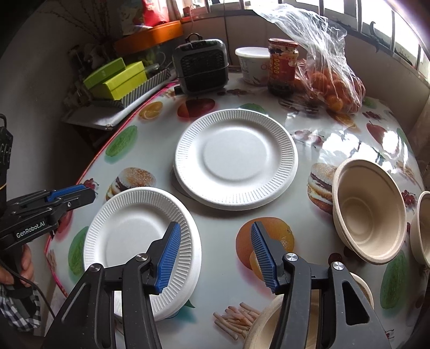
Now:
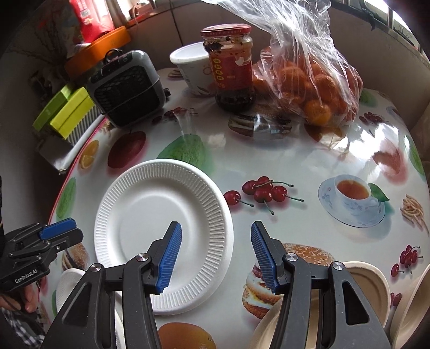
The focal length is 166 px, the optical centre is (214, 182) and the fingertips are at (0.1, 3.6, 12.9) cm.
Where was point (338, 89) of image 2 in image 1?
[347, 89]
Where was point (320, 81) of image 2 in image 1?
[337, 83]
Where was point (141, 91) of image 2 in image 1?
[216, 68]
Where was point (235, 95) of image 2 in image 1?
[284, 84]
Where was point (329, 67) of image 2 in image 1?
[342, 75]
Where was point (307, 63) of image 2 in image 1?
[329, 72]
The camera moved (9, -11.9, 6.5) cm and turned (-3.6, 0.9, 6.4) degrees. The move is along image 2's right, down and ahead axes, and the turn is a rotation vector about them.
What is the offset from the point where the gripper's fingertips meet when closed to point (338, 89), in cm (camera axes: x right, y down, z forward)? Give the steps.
Match in image 1: (347, 89)
Lens distortion: too large to triangulate
Estimated depth ~ 15.3 cm
Right of the camera ~ 17.0 cm
Down from the camera ~ -12.9 cm
From the fingertips = (right, down, depth) - fingertips = (17.0, -12.9, 15.3) - (0.1, 3.6, 12.9) = (16.9, -16.5, 2.4) cm
If I closed now, would that point be between the fingertips? no
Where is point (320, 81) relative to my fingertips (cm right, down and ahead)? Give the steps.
Match in image 1: (337, 83)
Lens distortion: too large to triangulate
Estimated depth ~ 15.9 cm
Right of the camera ~ 14.4 cm
Down from the camera ~ -13.7 cm
From the fingertips = (right, down, depth) - fingertips = (14.4, -13.7, 15.9) - (0.1, 3.6, 12.9) = (14.3, -17.3, 3.0) cm
If I closed now, would that point be between the fingertips? no
